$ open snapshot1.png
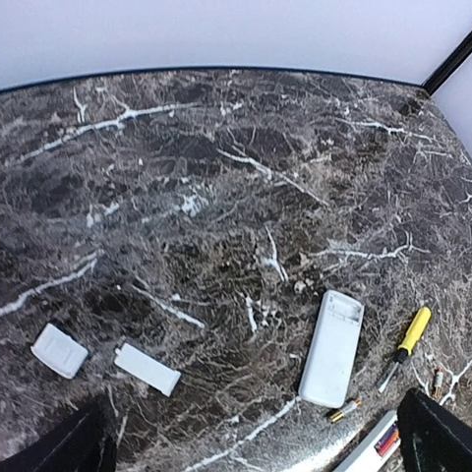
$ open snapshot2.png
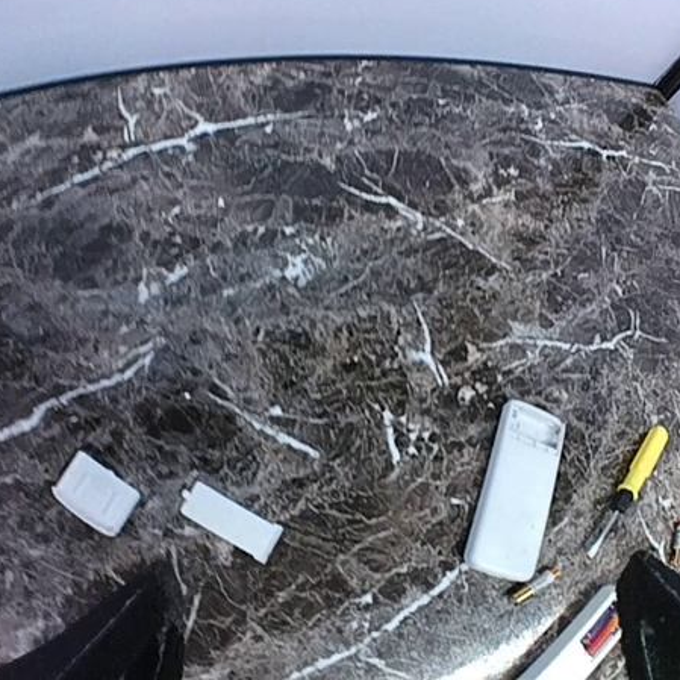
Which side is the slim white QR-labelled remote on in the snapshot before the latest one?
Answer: right
